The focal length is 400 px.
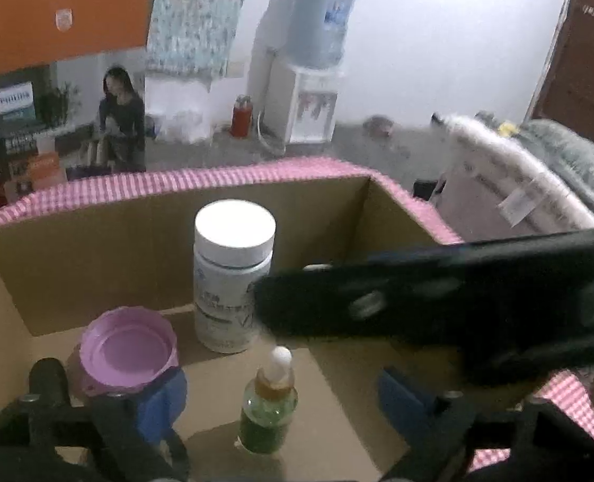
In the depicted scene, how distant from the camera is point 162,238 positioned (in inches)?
10.79

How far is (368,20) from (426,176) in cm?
82.2

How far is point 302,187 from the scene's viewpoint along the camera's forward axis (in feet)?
1.003

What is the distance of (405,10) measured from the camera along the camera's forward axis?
1754 millimetres

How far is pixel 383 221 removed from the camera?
1.076 feet

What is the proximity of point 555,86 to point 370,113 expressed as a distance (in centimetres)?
166.4

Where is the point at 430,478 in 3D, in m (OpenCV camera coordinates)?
(0.025, 0.042, 0.059)

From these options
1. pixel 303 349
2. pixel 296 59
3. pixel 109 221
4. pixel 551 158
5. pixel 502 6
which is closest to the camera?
pixel 109 221

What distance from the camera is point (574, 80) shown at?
2.225m

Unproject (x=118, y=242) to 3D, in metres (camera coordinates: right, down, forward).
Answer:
(-0.124, -0.001, 0.258)

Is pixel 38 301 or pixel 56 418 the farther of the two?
pixel 38 301

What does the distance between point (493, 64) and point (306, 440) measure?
8.774 ft

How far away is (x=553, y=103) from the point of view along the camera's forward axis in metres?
2.436

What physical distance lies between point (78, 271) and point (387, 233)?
0.244 metres

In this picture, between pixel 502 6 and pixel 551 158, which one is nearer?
pixel 551 158

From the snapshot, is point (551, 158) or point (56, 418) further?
point (551, 158)

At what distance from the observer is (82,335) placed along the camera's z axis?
0.250 m

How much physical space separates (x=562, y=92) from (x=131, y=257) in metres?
3.182

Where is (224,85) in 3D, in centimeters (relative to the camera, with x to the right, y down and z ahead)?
(-32.0, -70.8, 168.1)

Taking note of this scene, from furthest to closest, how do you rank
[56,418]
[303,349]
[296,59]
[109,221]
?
1. [296,59]
2. [303,349]
3. [109,221]
4. [56,418]

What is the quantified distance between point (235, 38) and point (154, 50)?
0.352 meters

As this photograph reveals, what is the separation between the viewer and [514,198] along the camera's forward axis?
0.627 m

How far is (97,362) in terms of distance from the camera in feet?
0.811
